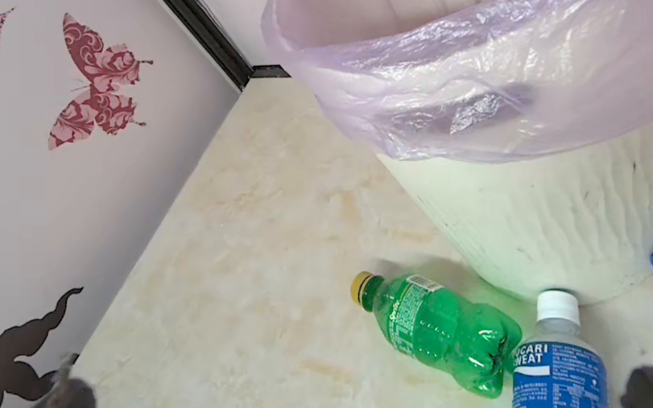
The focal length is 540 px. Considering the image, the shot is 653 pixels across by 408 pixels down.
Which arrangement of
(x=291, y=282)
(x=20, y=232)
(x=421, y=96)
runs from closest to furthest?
(x=421, y=96), (x=291, y=282), (x=20, y=232)

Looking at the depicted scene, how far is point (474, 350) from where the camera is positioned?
43.8 centimetres

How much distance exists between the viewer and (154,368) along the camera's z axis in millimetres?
684

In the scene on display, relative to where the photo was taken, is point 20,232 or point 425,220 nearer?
point 425,220

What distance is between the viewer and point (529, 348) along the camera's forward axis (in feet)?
1.342

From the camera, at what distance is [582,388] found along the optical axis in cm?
38.2

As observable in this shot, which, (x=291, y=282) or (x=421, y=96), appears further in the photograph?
(x=291, y=282)

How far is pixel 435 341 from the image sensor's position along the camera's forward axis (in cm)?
45.9

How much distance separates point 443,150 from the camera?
267 millimetres

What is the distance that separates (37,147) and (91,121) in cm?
7.8

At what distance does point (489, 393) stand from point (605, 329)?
4.12 inches

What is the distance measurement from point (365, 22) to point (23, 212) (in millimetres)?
547

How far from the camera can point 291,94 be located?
0.827 meters

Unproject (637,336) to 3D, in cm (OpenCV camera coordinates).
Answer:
(24.0, 9.2, 42.8)

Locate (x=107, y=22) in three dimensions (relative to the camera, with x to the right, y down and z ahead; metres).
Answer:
(-0.322, -0.255, 0.788)

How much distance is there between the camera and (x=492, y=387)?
438mm

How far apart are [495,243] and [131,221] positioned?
2.066ft

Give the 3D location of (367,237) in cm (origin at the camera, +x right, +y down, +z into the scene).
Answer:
(4.7, 2.9, 61.3)

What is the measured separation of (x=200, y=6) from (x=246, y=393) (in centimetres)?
56.7

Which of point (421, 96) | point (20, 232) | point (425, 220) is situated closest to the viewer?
point (421, 96)

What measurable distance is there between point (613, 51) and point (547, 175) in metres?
0.104

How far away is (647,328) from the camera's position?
1.397ft

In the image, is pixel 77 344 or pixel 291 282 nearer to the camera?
pixel 291 282
